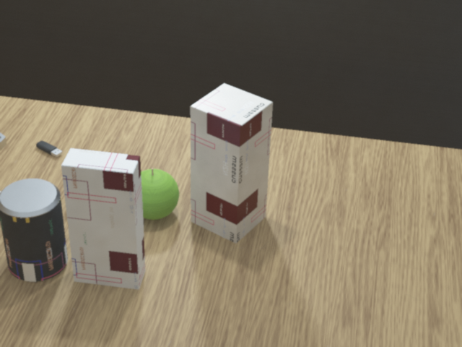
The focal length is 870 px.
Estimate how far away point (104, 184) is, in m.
0.975
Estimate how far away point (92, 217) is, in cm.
100.7
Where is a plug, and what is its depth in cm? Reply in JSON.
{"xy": [48, 148], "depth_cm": 128.8}
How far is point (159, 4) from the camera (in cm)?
154.0
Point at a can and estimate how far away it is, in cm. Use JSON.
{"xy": [33, 230], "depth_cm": 101.8}
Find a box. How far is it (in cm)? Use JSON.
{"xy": [229, 161], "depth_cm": 107.0}
